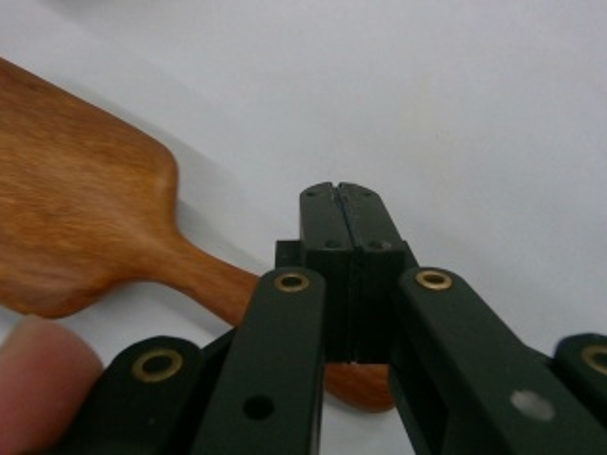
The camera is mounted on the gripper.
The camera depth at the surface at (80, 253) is 15.6 cm.
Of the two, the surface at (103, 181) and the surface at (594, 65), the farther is the surface at (594, 65).
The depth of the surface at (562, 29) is 24.8 cm.
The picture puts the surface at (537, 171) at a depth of 20.0 cm.
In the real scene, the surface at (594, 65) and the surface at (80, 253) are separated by 28.3 cm, point to point.
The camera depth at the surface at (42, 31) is 24.1 cm.
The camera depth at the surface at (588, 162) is 20.3 cm.
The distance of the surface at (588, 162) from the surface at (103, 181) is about 22.8 cm.
